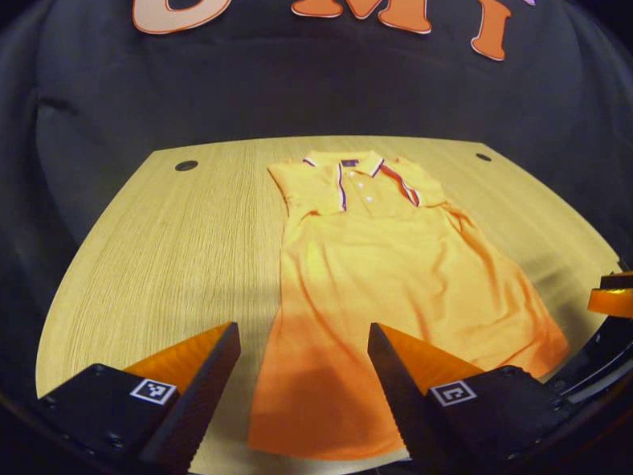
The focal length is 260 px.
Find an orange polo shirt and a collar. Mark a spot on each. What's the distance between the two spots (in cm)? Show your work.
Orange polo shirt: pixel (391, 263), depth ≈ 31.8 cm
Collar: pixel (320, 158), depth ≈ 54.0 cm
Offset in the image plane ≈ 22.9 cm
Depth offset = 54.0 - 31.8 = 22.2 cm
Distance = √(offset in the image plane² + depth offset²) = √(22.9² + 22.2²) = 31.9 cm
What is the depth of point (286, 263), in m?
0.317
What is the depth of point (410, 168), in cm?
50.7
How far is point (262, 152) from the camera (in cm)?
60.1
